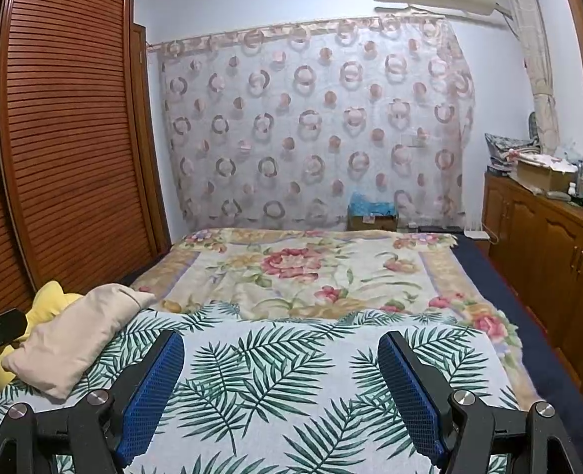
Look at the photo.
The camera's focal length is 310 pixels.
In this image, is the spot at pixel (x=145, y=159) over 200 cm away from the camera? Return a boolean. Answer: false
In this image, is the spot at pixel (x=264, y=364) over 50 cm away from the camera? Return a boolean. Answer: false
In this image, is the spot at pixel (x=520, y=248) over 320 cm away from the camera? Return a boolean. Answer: false
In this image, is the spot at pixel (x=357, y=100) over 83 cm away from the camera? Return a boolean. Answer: true
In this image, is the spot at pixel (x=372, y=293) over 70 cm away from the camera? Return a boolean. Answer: true
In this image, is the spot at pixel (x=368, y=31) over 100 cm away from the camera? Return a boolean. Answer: true
